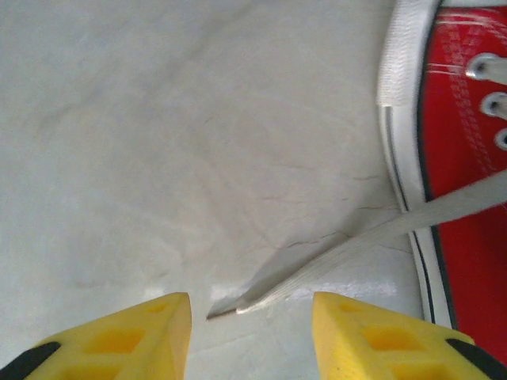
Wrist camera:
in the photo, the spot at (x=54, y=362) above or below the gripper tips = below
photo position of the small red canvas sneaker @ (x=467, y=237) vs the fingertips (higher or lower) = higher
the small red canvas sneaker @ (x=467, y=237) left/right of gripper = right
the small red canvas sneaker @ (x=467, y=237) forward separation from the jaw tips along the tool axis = 4.4 cm
